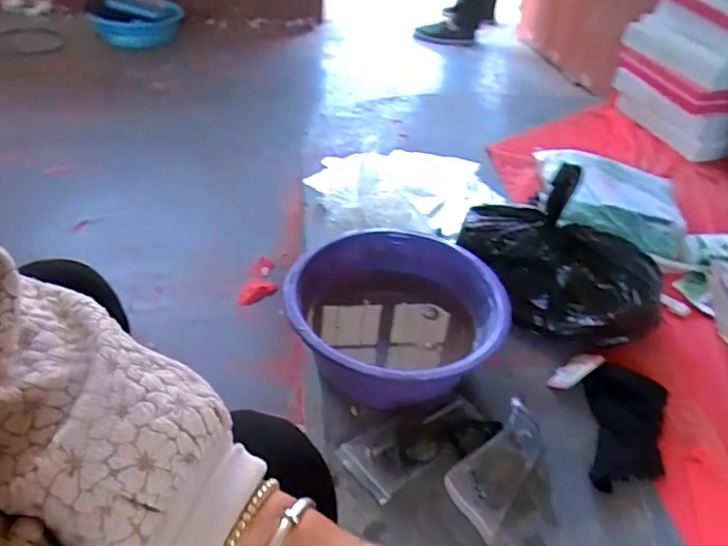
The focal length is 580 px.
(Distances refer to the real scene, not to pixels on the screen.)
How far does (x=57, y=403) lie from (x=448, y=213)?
0.946 meters

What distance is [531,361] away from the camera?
0.842 metres

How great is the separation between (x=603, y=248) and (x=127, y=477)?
0.782 m

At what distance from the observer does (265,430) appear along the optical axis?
0.411 m

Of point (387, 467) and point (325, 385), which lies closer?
point (387, 467)

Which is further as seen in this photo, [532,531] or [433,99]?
[433,99]

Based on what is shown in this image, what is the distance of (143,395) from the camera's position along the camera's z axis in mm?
285

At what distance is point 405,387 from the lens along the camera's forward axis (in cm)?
75.1

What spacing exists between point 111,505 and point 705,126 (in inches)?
70.32

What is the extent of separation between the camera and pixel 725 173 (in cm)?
163.0

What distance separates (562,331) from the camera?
85.3 centimetres

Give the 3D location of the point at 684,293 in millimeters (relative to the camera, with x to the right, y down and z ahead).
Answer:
(566, 36, 1013)

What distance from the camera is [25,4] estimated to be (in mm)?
1984

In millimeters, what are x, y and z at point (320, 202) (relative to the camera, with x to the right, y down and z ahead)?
(-82, -133, 1100)

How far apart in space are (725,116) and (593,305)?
1212mm

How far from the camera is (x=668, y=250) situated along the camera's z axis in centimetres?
109.7

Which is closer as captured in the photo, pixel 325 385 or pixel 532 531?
pixel 532 531

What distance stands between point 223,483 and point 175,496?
2.5cm

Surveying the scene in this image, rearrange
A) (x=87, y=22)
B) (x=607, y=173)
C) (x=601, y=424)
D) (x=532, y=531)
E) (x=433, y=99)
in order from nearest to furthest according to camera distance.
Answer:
(x=532, y=531), (x=601, y=424), (x=607, y=173), (x=433, y=99), (x=87, y=22)

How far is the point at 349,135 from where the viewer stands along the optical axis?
144.2cm

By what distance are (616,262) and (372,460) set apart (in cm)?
47.3

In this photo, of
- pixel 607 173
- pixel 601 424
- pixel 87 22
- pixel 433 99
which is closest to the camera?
pixel 601 424

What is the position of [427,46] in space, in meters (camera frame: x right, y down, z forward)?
(0.307, -1.084, 2.775)
